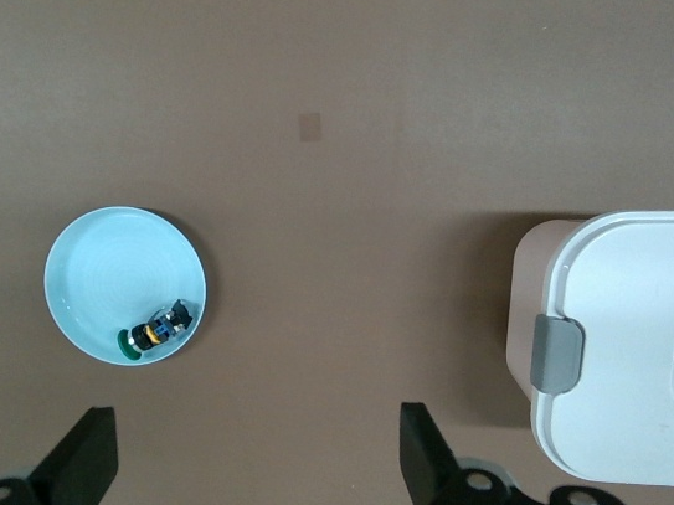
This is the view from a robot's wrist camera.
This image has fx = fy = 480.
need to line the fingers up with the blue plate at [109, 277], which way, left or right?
left
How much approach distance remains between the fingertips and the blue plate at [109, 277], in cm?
~39.2cm
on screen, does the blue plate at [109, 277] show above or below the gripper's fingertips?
above
